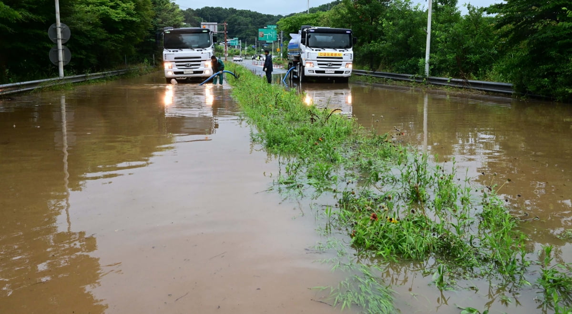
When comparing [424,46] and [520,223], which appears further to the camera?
[424,46]

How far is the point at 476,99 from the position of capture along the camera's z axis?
55.7 feet

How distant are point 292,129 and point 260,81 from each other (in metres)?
12.3

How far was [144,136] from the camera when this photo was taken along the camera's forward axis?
9445 mm

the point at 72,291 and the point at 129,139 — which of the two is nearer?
the point at 72,291

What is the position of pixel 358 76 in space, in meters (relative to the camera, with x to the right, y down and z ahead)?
(4.47, -4.95, 32.25)

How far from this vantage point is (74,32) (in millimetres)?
25688

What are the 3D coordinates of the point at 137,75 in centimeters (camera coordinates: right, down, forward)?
(-1015, -559, 3597)

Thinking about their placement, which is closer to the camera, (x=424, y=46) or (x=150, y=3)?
(x=424, y=46)

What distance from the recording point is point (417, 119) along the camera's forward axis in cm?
1201

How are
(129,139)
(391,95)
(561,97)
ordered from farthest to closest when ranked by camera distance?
(391,95)
(561,97)
(129,139)

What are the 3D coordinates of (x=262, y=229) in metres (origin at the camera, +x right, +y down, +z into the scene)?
(-0.21, 0.64, 4.60)

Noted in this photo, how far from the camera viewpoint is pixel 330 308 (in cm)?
325

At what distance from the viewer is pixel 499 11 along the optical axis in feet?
51.9

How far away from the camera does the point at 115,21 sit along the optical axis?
100 ft

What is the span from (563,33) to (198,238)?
1324cm

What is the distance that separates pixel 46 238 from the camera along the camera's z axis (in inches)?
174

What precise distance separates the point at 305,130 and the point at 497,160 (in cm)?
330

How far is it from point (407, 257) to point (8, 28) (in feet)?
59.0

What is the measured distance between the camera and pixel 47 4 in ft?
74.1

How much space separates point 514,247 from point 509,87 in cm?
1499

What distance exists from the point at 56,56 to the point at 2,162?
16.7 meters

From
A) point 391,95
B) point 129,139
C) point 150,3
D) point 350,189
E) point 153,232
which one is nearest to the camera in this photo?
point 153,232
